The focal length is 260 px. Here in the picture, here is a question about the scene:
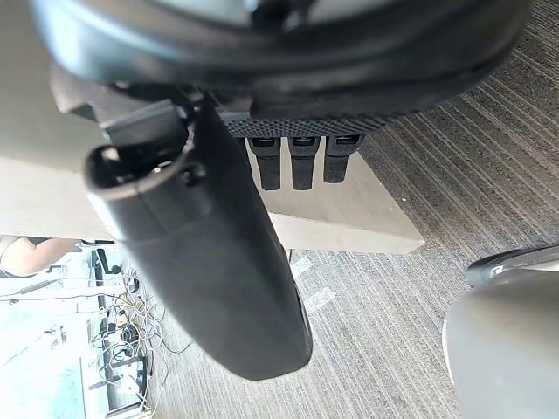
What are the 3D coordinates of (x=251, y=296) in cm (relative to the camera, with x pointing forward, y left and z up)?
(6.3, 0.7, -2.0)

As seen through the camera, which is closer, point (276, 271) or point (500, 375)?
point (276, 271)

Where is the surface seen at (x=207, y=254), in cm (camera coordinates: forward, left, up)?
(5.5, 1.6, -0.9)

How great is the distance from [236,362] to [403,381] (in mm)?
738

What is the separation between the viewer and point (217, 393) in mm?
1105

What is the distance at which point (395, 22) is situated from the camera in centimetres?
4.0

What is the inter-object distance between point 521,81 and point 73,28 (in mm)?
763

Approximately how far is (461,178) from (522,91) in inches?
8.08

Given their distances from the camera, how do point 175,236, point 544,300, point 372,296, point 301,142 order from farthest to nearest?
point 372,296 > point 544,300 > point 301,142 > point 175,236

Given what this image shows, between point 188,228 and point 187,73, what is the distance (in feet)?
0.091

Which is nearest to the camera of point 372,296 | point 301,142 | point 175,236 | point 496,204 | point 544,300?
point 175,236

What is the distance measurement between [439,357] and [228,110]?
0.732m

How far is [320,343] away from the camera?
803mm

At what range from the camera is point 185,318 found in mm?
61

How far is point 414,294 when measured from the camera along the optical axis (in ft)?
2.097

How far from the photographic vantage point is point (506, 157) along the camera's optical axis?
54.4 cm

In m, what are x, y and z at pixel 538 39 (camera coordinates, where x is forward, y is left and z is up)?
(0.520, -0.524, 0.355)

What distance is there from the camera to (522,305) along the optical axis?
16.1 cm

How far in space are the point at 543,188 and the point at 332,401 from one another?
73.9 centimetres

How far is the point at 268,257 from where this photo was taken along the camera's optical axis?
0.208ft

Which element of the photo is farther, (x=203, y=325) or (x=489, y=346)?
(x=489, y=346)

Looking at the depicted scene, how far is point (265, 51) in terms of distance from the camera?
0.139 ft

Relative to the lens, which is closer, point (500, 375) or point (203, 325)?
point (203, 325)
